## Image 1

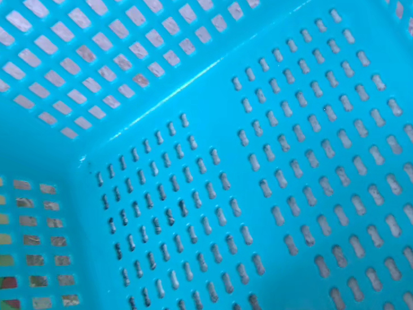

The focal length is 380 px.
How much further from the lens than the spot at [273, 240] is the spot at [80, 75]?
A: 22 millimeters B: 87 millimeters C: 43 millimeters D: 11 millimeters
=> C
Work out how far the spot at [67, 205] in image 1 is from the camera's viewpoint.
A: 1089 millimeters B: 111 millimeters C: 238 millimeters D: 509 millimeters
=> C
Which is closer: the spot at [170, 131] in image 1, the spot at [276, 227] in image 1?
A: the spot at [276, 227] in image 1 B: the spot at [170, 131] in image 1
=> A
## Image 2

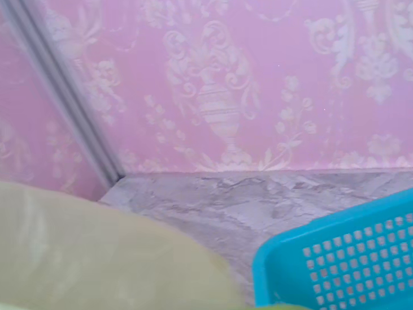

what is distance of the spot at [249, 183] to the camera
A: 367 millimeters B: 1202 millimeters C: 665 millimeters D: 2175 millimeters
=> C
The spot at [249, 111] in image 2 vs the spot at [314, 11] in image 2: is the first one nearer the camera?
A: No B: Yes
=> A
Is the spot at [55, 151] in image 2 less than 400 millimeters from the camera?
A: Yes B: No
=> B
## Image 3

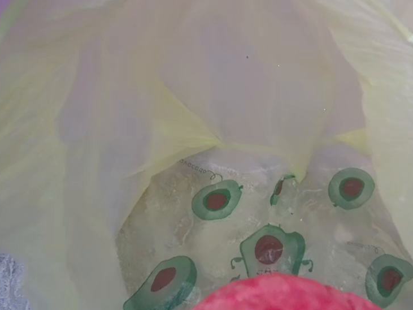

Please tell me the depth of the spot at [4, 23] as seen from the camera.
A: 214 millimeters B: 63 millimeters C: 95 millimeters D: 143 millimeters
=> D
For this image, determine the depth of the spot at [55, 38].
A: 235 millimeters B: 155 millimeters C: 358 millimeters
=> B
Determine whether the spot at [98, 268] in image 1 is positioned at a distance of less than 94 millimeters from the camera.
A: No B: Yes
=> A
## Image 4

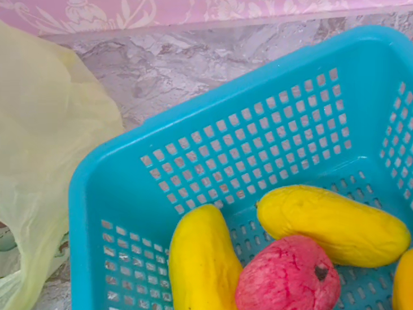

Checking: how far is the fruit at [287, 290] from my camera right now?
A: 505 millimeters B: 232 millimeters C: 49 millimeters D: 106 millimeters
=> B
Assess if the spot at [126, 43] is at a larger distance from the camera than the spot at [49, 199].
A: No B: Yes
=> B
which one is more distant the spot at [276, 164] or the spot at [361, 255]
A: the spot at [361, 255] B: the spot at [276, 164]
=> B
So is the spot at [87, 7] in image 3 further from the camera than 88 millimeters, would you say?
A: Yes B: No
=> A
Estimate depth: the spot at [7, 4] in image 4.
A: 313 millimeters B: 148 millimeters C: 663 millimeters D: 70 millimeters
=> C
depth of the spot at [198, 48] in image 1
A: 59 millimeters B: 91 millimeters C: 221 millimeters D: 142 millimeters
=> C
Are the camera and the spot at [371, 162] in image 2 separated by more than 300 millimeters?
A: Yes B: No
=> A
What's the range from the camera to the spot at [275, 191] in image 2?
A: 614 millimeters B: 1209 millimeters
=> A
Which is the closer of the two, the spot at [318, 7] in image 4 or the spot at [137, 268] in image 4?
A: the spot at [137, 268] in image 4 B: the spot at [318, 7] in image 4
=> A
